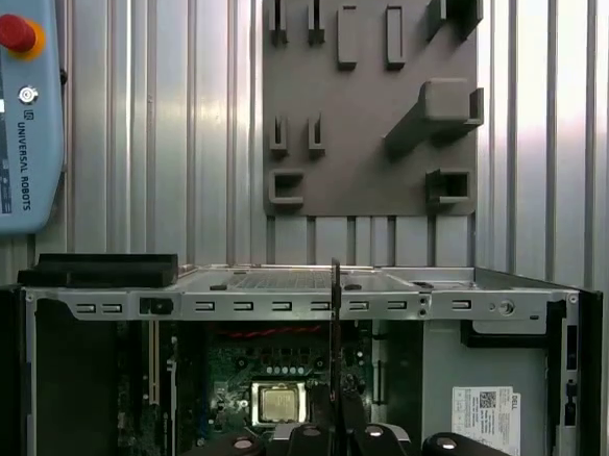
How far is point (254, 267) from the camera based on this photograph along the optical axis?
1.281 feet

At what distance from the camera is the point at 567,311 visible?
0.241 m

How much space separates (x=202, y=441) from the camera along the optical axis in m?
0.370

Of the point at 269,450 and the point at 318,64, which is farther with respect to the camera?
the point at 318,64

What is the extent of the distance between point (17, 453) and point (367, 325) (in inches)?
10.89

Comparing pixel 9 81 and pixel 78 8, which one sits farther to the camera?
pixel 78 8

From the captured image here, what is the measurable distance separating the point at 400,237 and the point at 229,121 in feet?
0.663

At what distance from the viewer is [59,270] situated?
0.259 m

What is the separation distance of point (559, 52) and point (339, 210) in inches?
10.63

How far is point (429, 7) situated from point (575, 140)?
0.194 m

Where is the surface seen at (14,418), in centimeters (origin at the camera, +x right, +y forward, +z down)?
(-16.8, 23.5, 11.0)

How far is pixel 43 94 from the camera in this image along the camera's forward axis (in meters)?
0.370

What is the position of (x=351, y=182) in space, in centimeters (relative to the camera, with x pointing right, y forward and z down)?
(4.6, 40.1, -4.4)

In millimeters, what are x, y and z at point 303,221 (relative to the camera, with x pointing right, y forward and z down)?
(0, 403, -6)

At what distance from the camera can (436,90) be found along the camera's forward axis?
26.3cm

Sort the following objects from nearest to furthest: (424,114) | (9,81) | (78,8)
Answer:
(424,114) → (9,81) → (78,8)

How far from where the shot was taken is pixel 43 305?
9.70 inches

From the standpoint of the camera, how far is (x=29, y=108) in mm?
370

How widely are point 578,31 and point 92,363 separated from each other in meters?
0.544

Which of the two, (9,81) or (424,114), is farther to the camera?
(9,81)

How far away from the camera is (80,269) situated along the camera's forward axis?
0.858 feet

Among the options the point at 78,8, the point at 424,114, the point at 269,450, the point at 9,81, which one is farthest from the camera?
the point at 78,8

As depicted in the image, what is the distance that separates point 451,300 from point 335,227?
181 millimetres
